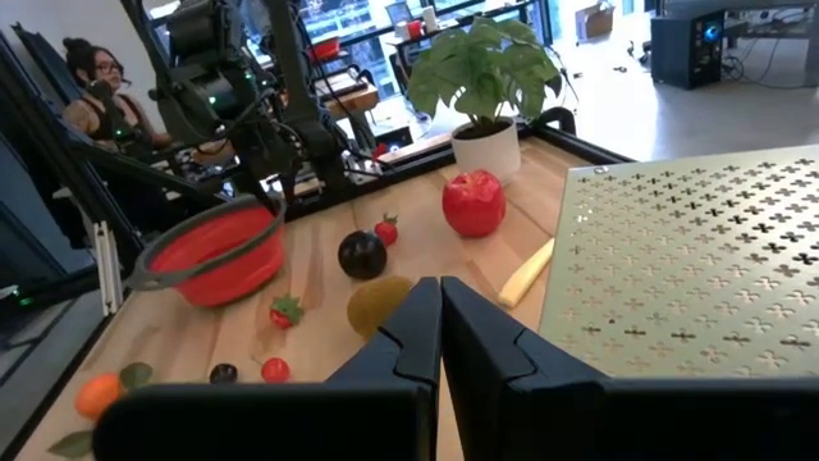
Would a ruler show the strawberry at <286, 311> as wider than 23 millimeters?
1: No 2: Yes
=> 2: Yes
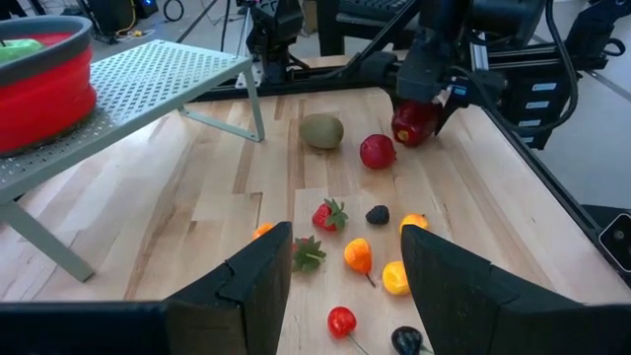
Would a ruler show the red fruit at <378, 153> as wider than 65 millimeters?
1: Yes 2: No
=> 2: No
